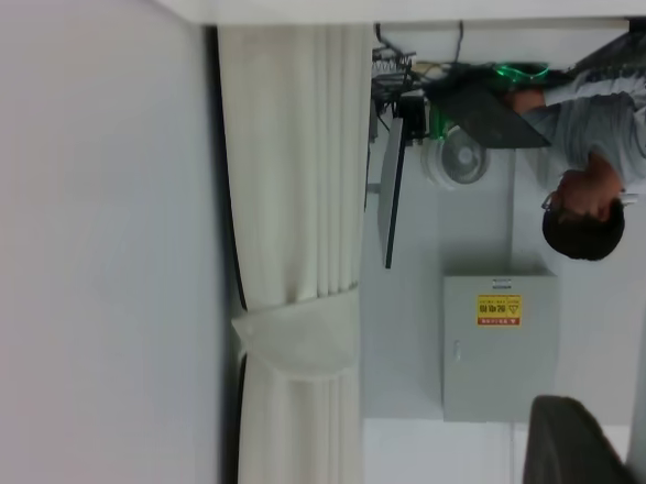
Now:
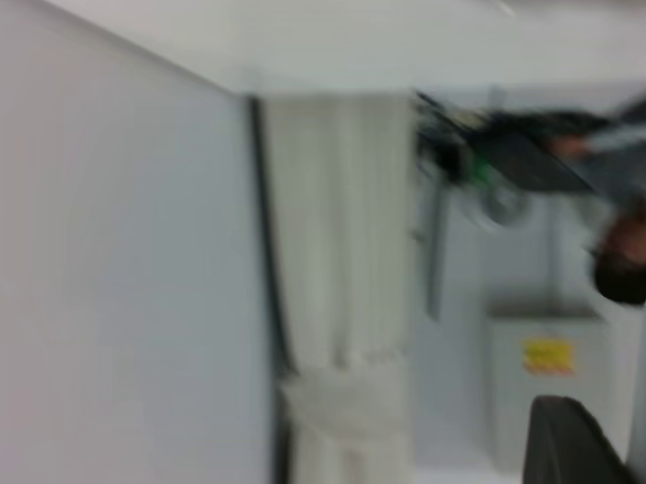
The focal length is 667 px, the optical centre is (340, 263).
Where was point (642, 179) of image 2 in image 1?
[597, 137]
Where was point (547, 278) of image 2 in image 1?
[504, 237]
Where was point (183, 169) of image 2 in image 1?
[133, 92]
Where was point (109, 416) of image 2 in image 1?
[55, 333]
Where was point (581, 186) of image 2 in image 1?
[540, 142]
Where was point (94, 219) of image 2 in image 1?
[38, 131]
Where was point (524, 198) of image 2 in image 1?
[483, 155]
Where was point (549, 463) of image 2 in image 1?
on the gripper
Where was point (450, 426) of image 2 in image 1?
[404, 378]
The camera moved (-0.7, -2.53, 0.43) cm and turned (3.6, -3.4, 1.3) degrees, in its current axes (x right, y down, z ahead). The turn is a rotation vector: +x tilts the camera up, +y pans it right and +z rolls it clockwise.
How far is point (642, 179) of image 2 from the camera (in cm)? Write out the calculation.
Match in image 1: (597, 137)
Lens distortion: small
Without the rotation = (597, 137) rotated by (-3.6, 3.4, -1.3) degrees = (638, 171)
Parallax in y = 171 - 179 = -8 px, too small to triangulate
Depth by eye ≈ 212.1 cm
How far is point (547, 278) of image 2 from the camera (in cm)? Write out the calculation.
Match in image 1: (504, 237)
Lens distortion: small
Without the rotation = (504, 237) rotated by (-3.6, 3.4, -1.3) degrees = (546, 275)
Parallax in y = 275 - 278 = -3 px, too small to triangulate
Depth by eye ≈ 346.9 cm
